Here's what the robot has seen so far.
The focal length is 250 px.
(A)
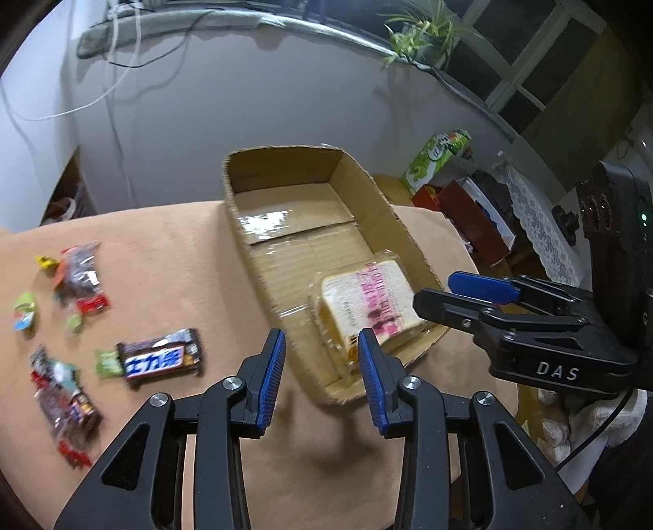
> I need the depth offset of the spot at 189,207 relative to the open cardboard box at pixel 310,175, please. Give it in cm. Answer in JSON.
{"value_cm": -6.7}
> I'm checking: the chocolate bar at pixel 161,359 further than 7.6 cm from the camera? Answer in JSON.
{"value": true}
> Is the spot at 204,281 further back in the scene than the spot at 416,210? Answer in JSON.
{"value": false}
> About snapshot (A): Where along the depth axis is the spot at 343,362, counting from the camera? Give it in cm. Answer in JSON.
{"value_cm": 20.7}
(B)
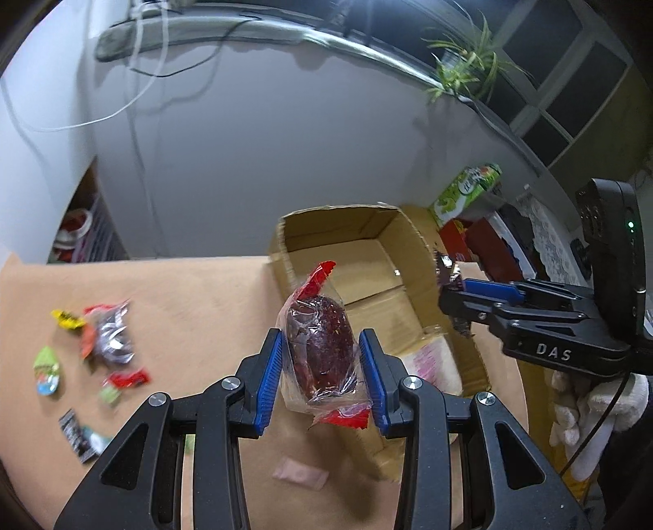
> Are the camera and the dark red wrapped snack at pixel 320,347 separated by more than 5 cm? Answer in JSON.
{"value": true}
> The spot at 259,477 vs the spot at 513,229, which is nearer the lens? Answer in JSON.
{"value": "spot at 259,477"}
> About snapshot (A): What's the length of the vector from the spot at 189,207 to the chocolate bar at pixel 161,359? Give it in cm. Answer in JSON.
{"value_cm": 17.6}
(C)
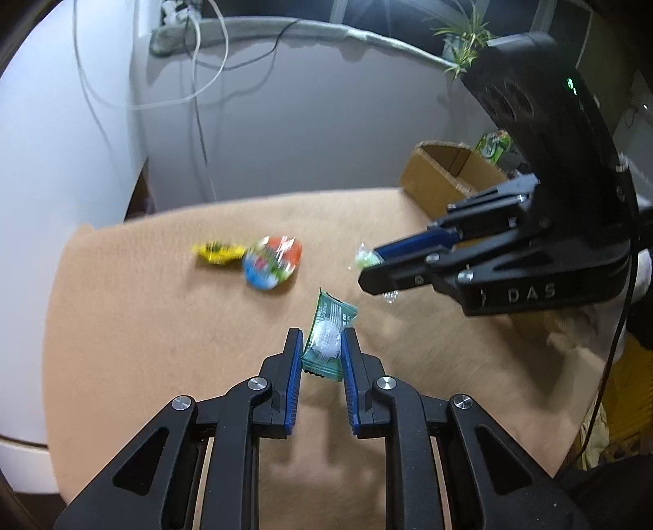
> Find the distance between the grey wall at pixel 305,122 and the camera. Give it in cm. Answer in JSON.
{"value_cm": 56.3}
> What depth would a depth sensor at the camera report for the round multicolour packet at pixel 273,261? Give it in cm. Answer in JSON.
{"value_cm": 18.4}
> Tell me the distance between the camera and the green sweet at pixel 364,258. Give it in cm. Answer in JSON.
{"value_cm": 16.7}
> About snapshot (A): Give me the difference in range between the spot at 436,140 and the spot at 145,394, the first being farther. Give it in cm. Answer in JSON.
{"value_cm": 57.6}
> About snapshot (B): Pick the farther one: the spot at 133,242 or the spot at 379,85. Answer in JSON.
{"value": "spot at 133,242"}
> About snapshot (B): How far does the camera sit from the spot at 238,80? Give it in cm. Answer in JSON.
{"value_cm": 38.1}
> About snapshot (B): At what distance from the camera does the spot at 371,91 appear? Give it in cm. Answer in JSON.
{"value_cm": 45.8}
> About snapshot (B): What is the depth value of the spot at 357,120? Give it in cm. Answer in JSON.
{"value_cm": 52.8}
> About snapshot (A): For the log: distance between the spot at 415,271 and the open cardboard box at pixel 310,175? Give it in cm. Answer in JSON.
{"value_cm": 18.6}
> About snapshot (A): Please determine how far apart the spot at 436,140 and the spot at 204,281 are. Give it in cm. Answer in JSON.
{"value_cm": 86.4}
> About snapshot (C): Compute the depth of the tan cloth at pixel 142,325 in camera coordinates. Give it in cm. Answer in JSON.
{"value_cm": 15.0}
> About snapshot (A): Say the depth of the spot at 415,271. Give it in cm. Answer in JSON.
{"value_cm": 27.0}
